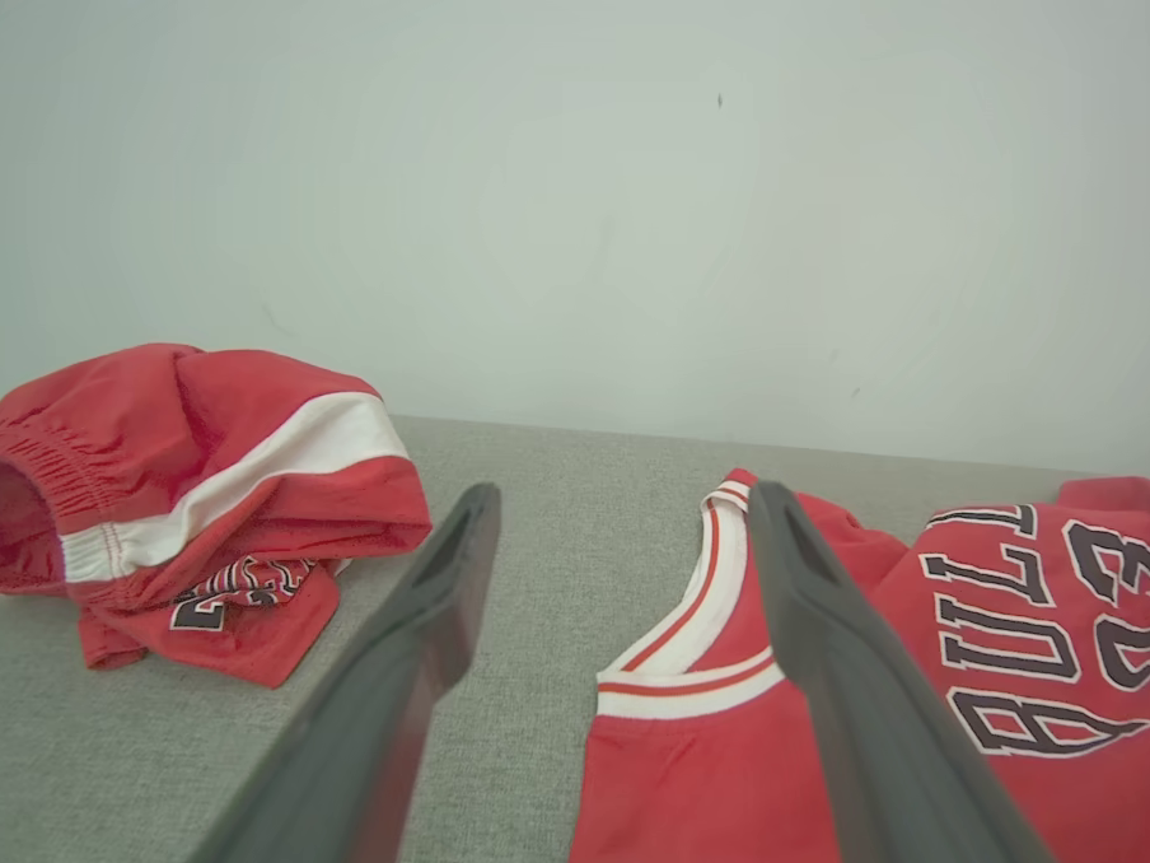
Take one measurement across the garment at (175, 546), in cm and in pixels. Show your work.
Physical size ≈ 12.1 cm
Edges: (164, 654), (197, 351)
Size in the image = √((197 - 164)² + (654 - 351)²) = 305 px
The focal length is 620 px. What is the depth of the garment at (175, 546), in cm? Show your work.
Distance = focal length × physical size / size in the image = 620 × 12.1 / 305 = 24.6 cm
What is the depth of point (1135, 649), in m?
0.261
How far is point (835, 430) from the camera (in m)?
0.654
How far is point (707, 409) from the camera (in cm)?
64.3
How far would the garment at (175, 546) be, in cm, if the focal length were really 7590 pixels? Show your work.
Distance = focal length × physical size / size in the image = 7590 × 12.1 / 305 = 301.1 cm
